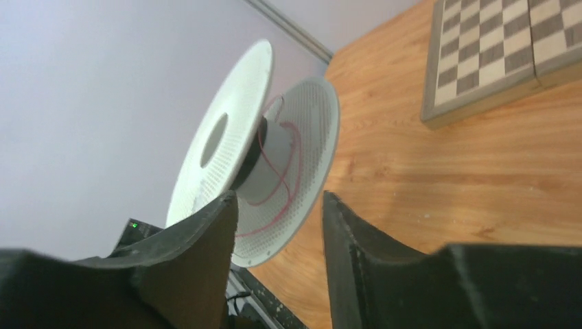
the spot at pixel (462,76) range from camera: 40.4 centimetres
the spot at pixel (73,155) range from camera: 67.5 centimetres
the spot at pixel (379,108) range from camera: 58.3 centimetres
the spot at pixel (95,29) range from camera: 70.0 centimetres
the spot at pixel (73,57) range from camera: 67.8 centimetres
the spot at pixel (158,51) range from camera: 75.9 centimetres
